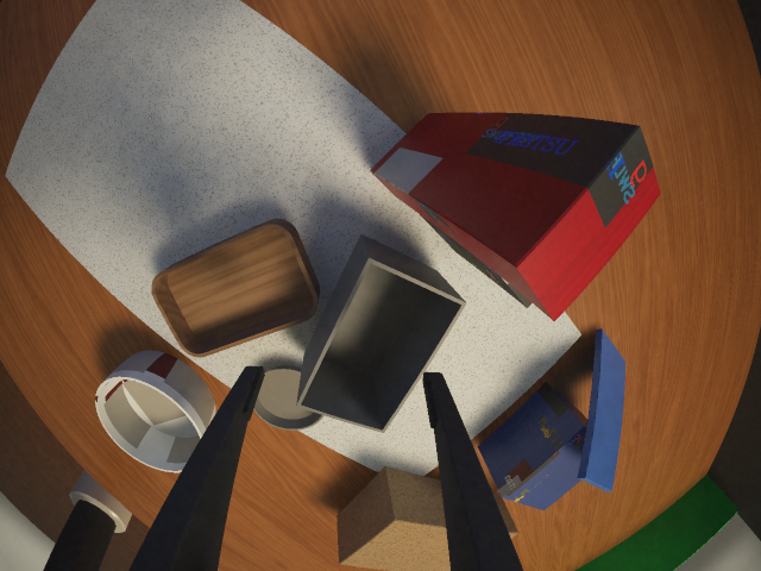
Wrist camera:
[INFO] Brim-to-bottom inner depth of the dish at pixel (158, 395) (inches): 1.5 in
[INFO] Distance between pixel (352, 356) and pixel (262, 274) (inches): 3.3 in
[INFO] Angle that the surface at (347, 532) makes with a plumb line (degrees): 0 degrees
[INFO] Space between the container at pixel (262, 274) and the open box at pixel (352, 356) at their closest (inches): 0.3 in
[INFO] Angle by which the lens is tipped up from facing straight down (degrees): 21 degrees
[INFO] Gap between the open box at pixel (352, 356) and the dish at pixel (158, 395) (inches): 3.3 in
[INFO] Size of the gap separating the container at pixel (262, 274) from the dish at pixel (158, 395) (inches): 1.0 in
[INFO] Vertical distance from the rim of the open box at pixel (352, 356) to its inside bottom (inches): 2.2 in
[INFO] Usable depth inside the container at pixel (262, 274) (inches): 0.7 in
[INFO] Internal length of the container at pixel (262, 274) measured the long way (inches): 3.8 in
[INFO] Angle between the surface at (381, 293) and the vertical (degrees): 90 degrees
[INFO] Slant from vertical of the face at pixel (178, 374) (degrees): 5 degrees
